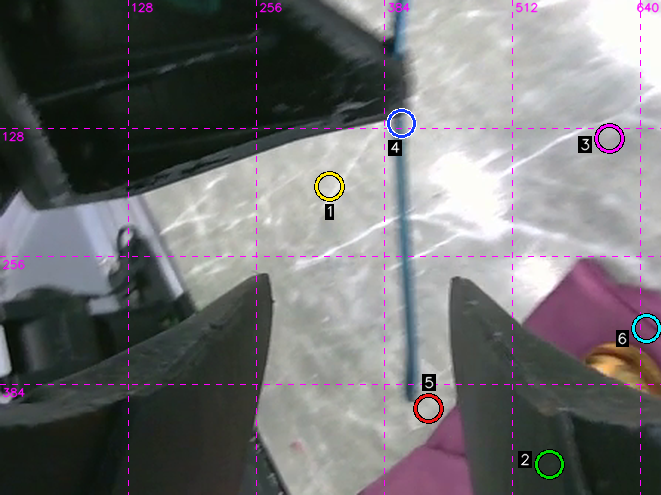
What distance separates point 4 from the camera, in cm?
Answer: 37.8cm
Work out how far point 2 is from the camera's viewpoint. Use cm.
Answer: 6.2cm
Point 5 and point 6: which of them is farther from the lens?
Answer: point 5
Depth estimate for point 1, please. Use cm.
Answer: 42.3cm
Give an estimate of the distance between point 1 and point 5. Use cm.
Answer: 16.8cm
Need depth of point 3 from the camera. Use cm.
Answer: 29.5cm
